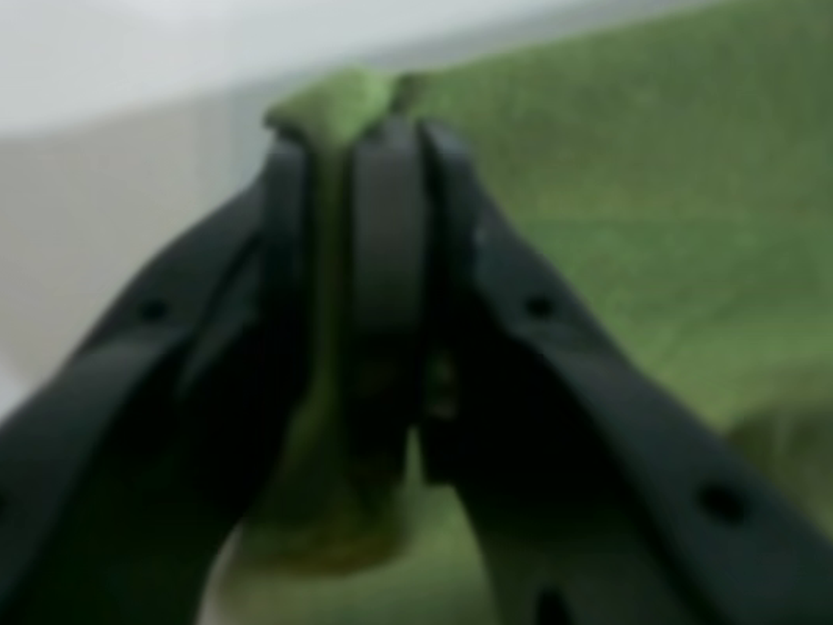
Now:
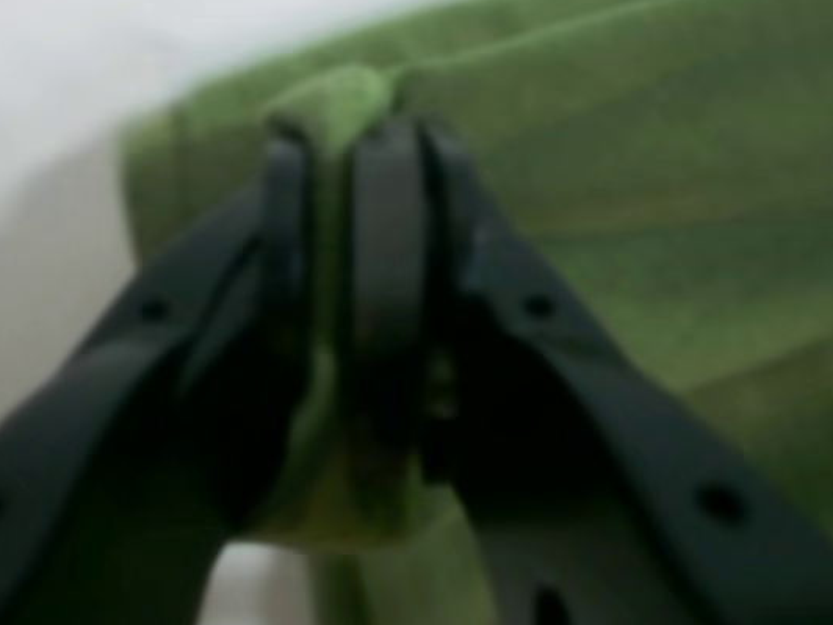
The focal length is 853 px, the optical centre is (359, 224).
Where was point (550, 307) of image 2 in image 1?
on the gripper
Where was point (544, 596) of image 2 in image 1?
on the gripper
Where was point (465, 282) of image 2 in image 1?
on the gripper
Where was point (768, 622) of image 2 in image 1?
on the gripper
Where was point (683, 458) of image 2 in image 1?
on the gripper
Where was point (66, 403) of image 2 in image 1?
on the gripper
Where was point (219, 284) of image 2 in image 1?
on the gripper
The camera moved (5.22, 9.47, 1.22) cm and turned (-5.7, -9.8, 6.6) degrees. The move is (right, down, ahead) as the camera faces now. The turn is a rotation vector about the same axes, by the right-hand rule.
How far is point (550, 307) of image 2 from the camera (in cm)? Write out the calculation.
In image 1: it moves with the camera, so can't triangulate
Depth by eye ≈ 8.7 cm
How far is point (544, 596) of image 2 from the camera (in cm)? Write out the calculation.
In image 1: it moves with the camera, so can't triangulate
Depth by eye ≈ 8.2 cm
